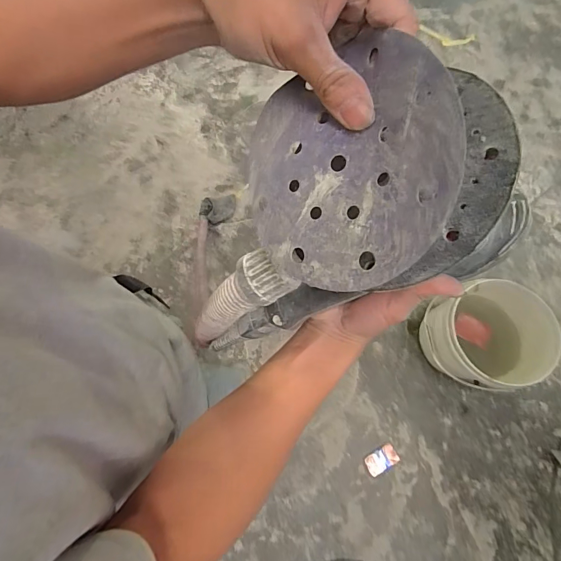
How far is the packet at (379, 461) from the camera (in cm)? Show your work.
Edges: (366, 470), (396, 451)
Physical size ≈ 11.6 cm
Size in pixels = √((396 - 366)² + (470 - 451)²) = 36 px
Focal length ≈ 390 px
Distance from the camera = focal length × physical size / size in pixels = 390 × 11.6 / 36 = 125.7 cm
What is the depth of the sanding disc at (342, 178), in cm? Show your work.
Edges: (367, 28), (367, 292)
Physical size ≈ 15.3 cm
Size in pixels = 292 - 28 = 264 px
Distance from the camera = focal length × physical size / size in pixels = 390 × 15.3 / 264 = 22.6 cm
